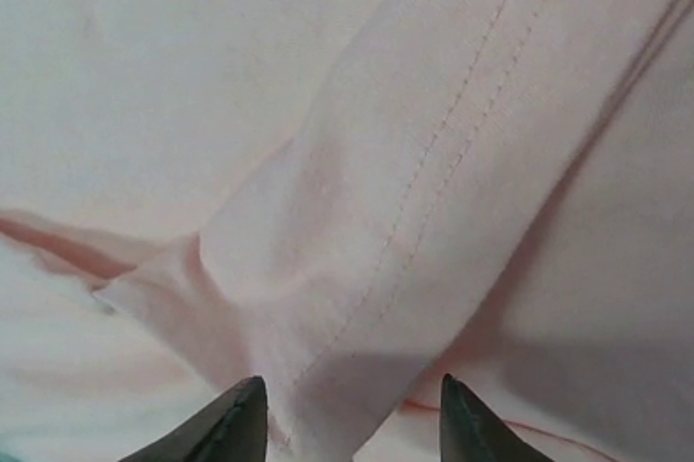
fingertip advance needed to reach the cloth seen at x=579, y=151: 0.03 meters
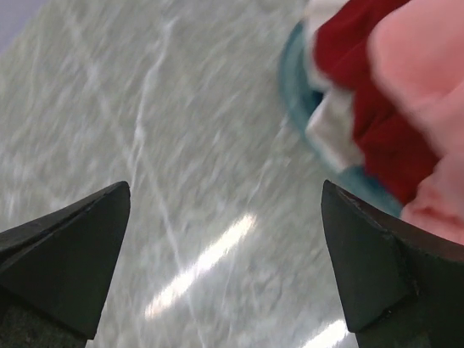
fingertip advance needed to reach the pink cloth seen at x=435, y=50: 0.06 meters
